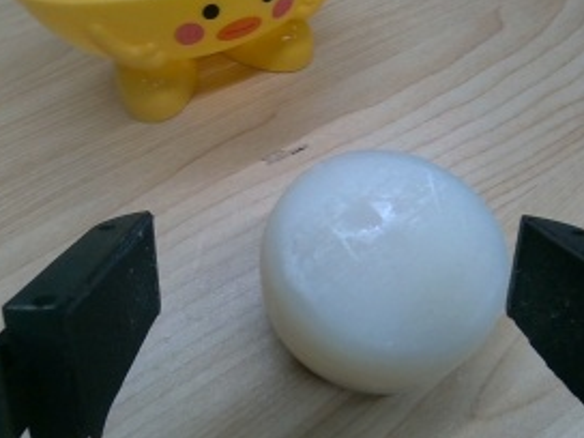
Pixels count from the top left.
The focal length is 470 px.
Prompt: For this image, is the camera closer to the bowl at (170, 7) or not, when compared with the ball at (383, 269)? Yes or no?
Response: No

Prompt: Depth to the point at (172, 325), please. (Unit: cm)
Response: About 14.3 cm

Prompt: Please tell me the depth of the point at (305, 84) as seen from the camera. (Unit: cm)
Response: About 20.1 cm

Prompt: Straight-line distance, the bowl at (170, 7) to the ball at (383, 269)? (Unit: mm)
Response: About 102 mm

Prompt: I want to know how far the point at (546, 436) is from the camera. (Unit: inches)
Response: About 5.1 in

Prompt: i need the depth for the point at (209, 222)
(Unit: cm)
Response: About 16.3 cm

